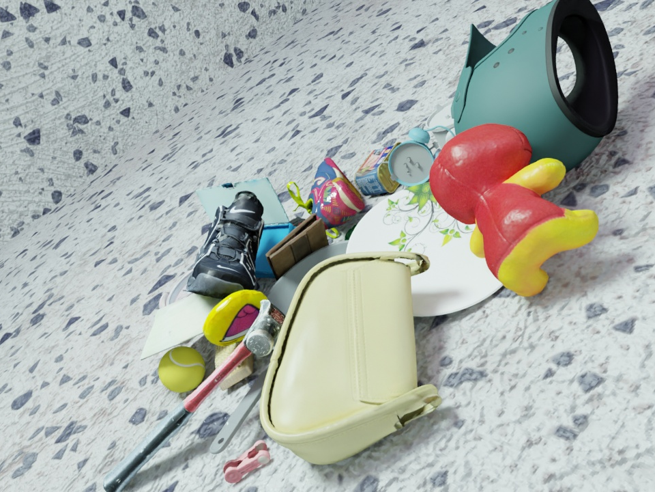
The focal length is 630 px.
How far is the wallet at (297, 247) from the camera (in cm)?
95.5
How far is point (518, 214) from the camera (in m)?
0.66
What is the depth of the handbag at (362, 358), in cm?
68.3
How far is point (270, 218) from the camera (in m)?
1.06
